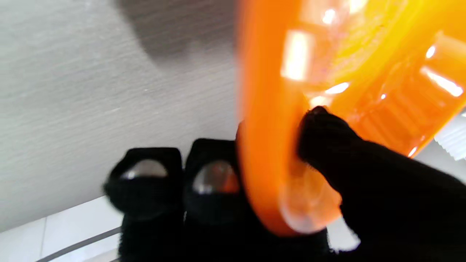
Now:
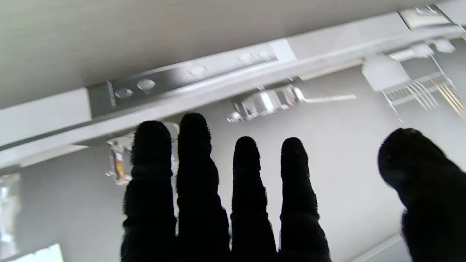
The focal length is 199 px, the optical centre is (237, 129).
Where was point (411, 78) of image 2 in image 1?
out of view
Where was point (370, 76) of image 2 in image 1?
[448, 145]
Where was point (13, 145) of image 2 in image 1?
[81, 243]
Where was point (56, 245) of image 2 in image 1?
out of view
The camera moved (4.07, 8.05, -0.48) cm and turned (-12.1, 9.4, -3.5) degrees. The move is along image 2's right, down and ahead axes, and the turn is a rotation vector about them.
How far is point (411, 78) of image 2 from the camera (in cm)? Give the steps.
Same point in image 1: out of view, so can't triangulate
Depth by eye ≈ 43.6 cm
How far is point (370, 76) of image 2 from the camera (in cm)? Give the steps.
Same point in image 1: (448, 145)
Lens distortion: small
Corrected for the turn = (448, 145) rotated by (12.1, -9.4, 3.5) degrees = (388, 114)
Parallax in y = 114 − 76 = 38 px
Pixels from centre = 114 − 129 = -15 px
Depth = (focal length × move down − pixels from centre × move ahead) ÷ parallax = (199 × 8.05 − (-15) × (-0.48)) ÷ 38 = (1601.95 − 7.2) ÷ 38 = 1594.75 ÷ 38 = 42.0 cm
